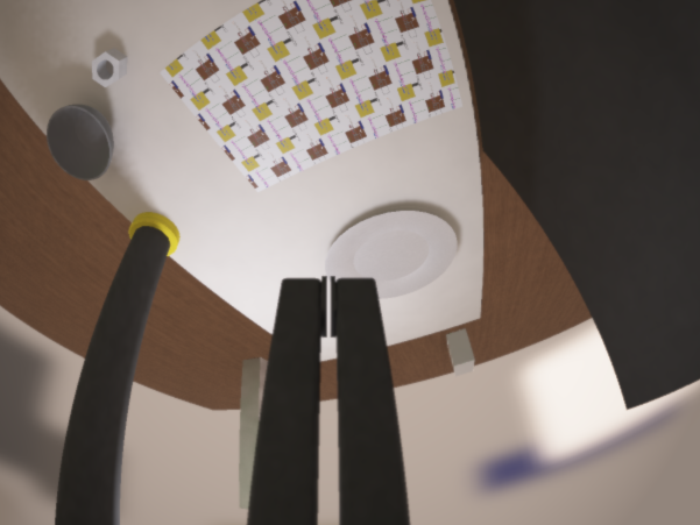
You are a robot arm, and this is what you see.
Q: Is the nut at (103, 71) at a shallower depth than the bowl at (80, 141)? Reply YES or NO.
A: YES.
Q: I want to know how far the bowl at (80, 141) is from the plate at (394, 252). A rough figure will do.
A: They're about 0.53 meters apart.
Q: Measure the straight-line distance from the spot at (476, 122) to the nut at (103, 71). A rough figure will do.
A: Roughly 1.28 meters in a straight line.
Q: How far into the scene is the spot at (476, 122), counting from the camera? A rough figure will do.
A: That's 1.09 meters.
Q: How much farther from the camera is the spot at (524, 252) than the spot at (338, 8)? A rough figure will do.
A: 1.66 meters farther.
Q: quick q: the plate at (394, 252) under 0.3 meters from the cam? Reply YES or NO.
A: NO.
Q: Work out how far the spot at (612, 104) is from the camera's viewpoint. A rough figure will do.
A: Looks like 0.34 meters.
